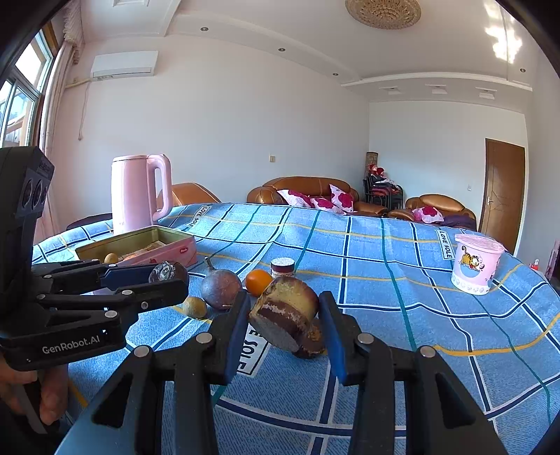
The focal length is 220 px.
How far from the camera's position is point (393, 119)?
3553 millimetres

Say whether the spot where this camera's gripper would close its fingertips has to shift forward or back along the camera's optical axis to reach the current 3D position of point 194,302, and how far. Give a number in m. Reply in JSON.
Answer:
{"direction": "forward", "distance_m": 0.080}

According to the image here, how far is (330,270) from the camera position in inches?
13.31

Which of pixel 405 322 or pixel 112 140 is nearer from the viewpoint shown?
pixel 405 322

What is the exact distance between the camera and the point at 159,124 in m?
1.842

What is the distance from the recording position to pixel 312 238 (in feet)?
1.434

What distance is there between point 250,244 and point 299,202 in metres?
2.080

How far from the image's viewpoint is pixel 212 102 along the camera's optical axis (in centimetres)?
213.0

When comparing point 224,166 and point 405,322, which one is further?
point 224,166

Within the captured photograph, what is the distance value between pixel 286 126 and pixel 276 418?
3.290 m

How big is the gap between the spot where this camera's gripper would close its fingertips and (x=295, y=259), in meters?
0.241

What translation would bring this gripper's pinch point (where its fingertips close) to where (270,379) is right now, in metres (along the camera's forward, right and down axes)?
(0.014, -0.011, 0.072)

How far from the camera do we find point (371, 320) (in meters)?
0.212

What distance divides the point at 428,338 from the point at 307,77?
388.0cm

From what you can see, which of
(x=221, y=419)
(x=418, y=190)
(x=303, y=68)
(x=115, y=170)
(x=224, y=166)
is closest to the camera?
(x=221, y=419)

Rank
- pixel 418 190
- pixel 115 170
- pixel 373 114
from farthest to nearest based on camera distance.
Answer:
pixel 373 114
pixel 418 190
pixel 115 170

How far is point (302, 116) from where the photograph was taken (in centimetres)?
297.8

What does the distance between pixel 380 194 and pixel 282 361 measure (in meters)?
4.017

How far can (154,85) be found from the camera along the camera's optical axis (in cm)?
163.1

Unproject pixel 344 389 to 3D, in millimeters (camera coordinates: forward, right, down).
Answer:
(132, 47, 114)

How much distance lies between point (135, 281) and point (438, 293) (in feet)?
1.231

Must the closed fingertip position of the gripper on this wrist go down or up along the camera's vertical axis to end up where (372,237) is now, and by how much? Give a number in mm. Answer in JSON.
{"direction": "up", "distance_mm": 45}

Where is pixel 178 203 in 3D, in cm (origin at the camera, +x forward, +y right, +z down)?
(124.0, -65.9, -23.8)

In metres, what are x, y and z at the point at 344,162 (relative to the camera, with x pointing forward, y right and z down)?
(3.763, 1.181, -1.490)

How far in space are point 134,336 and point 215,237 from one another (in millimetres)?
324

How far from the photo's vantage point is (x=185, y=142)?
210.4 centimetres
